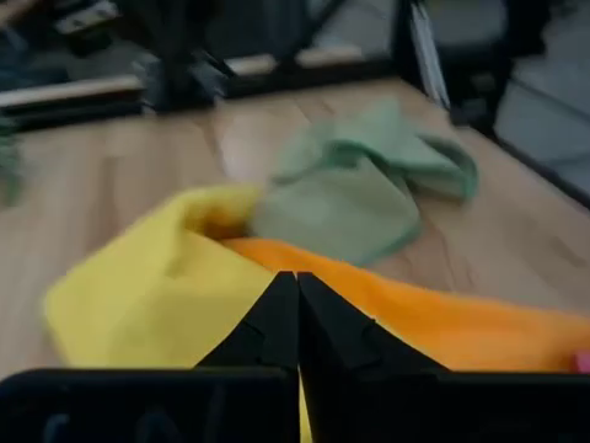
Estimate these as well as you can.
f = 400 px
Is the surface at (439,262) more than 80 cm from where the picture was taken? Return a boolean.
false
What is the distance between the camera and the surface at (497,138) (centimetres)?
52.3
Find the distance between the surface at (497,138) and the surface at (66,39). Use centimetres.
49.0
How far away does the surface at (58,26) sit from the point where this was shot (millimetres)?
287
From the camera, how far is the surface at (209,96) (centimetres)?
61.1
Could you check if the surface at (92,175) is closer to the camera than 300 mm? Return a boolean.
false
